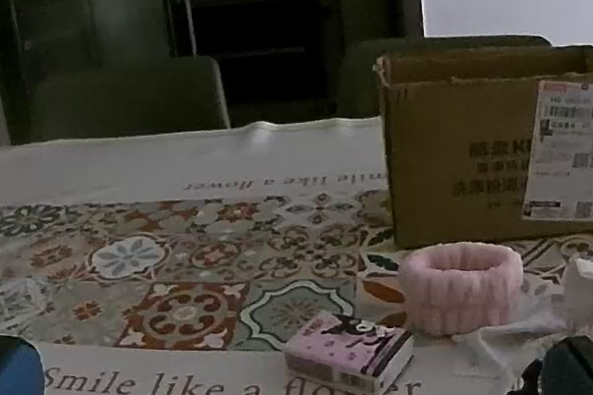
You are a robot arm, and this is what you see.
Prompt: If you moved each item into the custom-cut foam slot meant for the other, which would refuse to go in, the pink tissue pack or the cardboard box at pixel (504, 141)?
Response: the cardboard box

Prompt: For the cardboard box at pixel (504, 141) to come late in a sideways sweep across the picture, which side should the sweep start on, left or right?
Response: left

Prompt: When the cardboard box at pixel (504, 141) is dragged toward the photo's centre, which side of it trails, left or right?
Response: right

